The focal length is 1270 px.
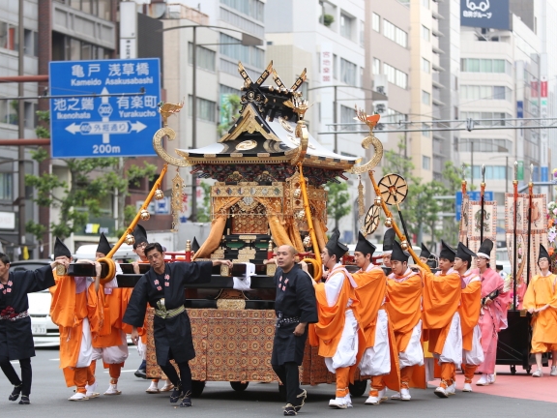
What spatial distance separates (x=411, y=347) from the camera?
1526cm

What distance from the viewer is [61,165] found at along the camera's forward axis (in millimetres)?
48445

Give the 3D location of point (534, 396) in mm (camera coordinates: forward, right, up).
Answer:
(15923, 3216, -2353)

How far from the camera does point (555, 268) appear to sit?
2338 cm

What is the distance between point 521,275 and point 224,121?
106ft

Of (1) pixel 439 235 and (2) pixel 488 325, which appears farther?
(1) pixel 439 235

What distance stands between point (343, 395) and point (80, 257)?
1542 cm

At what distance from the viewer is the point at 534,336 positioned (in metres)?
19.3

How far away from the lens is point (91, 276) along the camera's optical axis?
1507 centimetres

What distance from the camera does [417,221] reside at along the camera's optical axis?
6972 cm

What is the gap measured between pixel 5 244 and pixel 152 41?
14.4 metres

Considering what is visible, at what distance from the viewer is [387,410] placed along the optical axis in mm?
13948

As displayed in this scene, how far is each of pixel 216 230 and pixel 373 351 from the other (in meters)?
3.42

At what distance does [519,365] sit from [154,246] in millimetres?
7843

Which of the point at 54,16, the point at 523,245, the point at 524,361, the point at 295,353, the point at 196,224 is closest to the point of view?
the point at 295,353

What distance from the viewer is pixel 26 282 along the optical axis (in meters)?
14.6

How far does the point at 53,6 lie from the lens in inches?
1888

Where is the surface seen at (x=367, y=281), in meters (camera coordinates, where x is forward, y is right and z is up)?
(14.58, 1.03, -0.83)

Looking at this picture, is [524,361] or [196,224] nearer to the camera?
[524,361]

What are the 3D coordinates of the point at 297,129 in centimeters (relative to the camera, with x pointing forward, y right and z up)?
(1626, 24, 102)

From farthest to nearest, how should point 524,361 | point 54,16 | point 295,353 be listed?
point 54,16 → point 524,361 → point 295,353

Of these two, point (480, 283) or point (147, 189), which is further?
point (147, 189)

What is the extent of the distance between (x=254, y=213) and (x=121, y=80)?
44.5 ft
